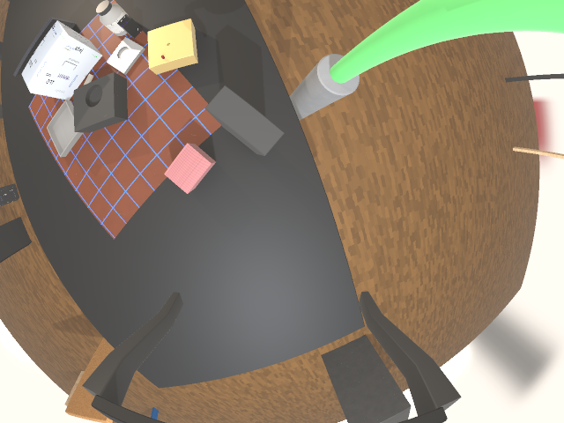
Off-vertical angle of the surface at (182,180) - 90 deg
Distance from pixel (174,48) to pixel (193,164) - 219 mm
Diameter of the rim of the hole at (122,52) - 29 mm
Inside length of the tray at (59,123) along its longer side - 89 mm
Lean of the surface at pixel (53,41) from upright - 90 deg
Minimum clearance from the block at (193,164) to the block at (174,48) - 158 mm
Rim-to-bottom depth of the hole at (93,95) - 13 mm
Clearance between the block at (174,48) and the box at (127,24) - 47 mm
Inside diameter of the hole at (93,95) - 44 mm
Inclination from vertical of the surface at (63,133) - 90 deg
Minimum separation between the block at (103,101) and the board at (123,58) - 10 mm
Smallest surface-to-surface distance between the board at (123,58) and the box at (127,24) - 7 mm
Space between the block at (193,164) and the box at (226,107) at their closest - 57 mm
